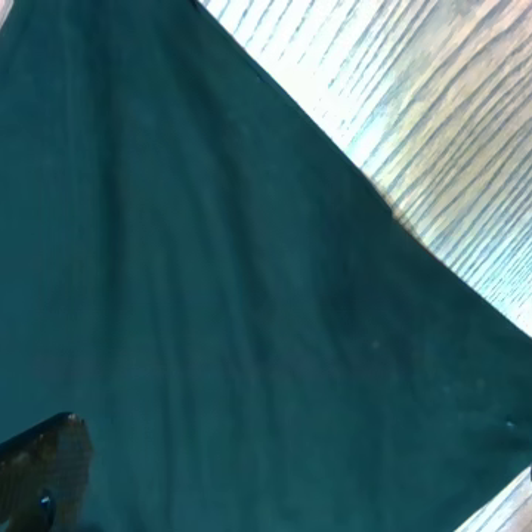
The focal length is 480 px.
Exercise: find the lateral displacement from the fingertips to the dark fabric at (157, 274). Report lengths in centimetres.
Answer: left 9.8 centimetres
how far ahead along the gripper direction is the dark fabric
Report lengths in centimetres.
Answer: 19.7 centimetres
